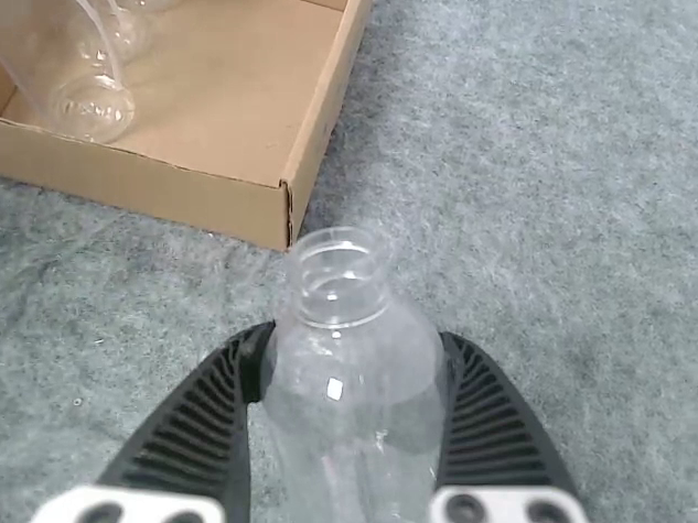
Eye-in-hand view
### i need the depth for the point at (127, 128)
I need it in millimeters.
About 258 mm.

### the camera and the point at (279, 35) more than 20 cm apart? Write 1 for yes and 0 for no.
1

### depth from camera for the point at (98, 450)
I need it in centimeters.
It's roughly 19.1 cm from the lens.

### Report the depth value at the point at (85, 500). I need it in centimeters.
That's 7.3 cm.

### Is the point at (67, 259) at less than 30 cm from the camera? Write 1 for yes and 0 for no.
1

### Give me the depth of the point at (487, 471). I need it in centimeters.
Roughly 8.4 cm from the viewpoint.

